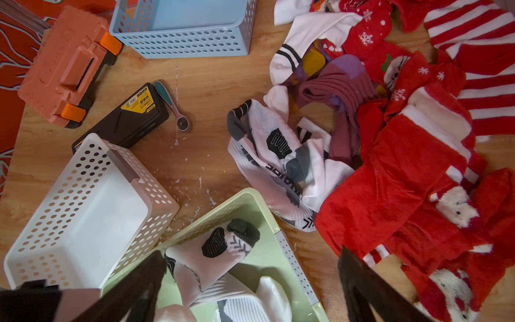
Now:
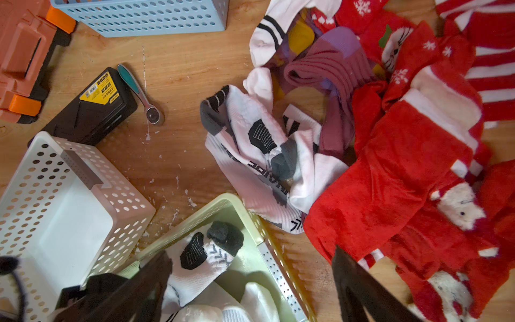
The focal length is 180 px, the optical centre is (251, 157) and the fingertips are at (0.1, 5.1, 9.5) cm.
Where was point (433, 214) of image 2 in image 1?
[431, 211]
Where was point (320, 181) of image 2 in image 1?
[330, 182]
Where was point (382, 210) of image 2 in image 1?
[386, 208]
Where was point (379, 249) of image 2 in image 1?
[384, 245]
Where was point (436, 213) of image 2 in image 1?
[433, 211]
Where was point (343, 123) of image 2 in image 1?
[350, 134]
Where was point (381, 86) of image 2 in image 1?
[382, 102]
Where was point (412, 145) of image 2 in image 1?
[410, 152]
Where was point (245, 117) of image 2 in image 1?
[263, 126]
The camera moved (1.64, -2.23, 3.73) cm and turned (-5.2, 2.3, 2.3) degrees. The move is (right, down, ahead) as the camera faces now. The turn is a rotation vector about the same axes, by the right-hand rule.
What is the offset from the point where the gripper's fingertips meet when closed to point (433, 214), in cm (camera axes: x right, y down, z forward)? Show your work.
Match in image 1: (431, 211)
Lens distortion: small
Without the rotation = (431, 211) rotated by (5.2, -2.3, -2.3) degrees = (415, 185)
Disparity in y = 185 - 214 = -29 px
Pixels from centre = 185 - 157 = 28 px
Depth = (focal length · move down - pixels from centre · move ahead) / disparity = (180 · (-2.23) - 28 · 3.73) / (-29) = (-401.4 - 104.44) / (-29) = -505.84 / (-29) = 17.4 cm
Right of the camera ≈ 17.5 cm
Down from the camera ≈ 5.2 cm
From the fingertips = (right, down, depth) - fingertips = (17.5, 5.2, 17.4) - (0.1, 5.1, 9.5) = (17.4, 0.1, 7.9) cm
Between the fingers? no
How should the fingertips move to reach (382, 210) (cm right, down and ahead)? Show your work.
Match in image 1: (386, 208)
Lens distortion: small
Without the rotation = (386, 208) rotated by (5.2, -2.3, -2.3) degrees = (374, 185)
Disparity in y = 185 - 210 = -25 px
Pixels from centre = 185 - 157 = 28 px
Depth = (focal length · move down - pixels from centre · move ahead) / disparity = (180 · (-2.23) - 28 · 3.73) / (-25) = (-401.4 - 104.44) / (-25) = -505.84 / (-25) = 20.2 cm
Right of the camera ≈ 14.7 cm
Down from the camera ≈ 5.6 cm
From the fingertips = (right, down, depth) - fingertips = (14.7, 5.6, 20.2) - (0.1, 5.1, 9.5) = (14.6, 0.5, 10.7) cm
Between the fingers? no
